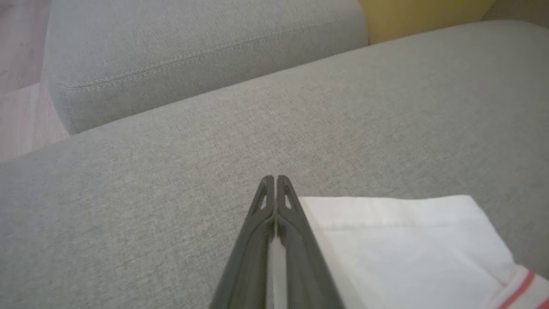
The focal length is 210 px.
depth of the point at (188, 31)
[m] Roughly 0.296 metres
Tell me the distance from the viewpoint to the point at (259, 42). [m] Roughly 0.321 metres
I want to know how far the point at (46, 29) is from the camera. [m] Roughly 0.349 metres
Depth to the point at (330, 48), please. [m] Roughly 0.380 metres
Camera-to-point at (361, 65) range? [m] Roughly 0.234 metres
